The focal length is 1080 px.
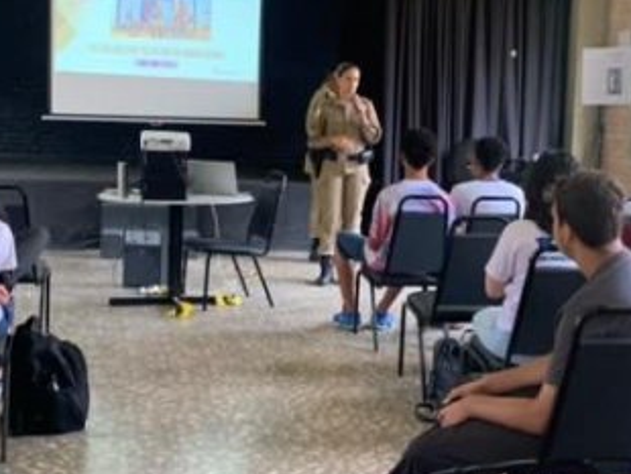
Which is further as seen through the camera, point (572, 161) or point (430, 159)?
point (430, 159)

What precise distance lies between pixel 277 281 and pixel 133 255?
1.08 m

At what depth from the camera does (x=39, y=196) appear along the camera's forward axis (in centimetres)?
815

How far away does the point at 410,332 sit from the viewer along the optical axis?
562 centimetres

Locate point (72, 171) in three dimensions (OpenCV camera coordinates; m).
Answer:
(-1.93, -0.52, 8.61)

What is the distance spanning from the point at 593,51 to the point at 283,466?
5.85m

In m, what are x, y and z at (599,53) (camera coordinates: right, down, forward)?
(2.23, -1.44, 8.44)

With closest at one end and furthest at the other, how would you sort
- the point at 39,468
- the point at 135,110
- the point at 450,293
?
the point at 39,468, the point at 450,293, the point at 135,110

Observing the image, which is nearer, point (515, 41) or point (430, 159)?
point (430, 159)

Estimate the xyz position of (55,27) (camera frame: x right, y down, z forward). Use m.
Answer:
(-1.89, -1.53, 7.84)

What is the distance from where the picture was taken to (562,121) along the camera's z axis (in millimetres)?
9255

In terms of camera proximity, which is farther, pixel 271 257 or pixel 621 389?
pixel 271 257

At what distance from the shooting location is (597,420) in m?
2.49

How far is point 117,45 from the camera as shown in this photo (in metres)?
7.97

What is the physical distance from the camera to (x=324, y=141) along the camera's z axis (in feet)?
23.2

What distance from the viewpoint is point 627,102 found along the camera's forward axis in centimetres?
843

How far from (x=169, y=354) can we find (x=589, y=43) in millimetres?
5251

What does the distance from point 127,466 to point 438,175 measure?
5.81m

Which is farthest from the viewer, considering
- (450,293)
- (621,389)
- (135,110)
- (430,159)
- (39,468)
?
(135,110)

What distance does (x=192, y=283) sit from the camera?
22.5 ft

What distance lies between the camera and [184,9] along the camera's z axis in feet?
26.2

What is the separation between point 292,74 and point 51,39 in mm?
2336

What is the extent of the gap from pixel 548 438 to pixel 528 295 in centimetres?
87
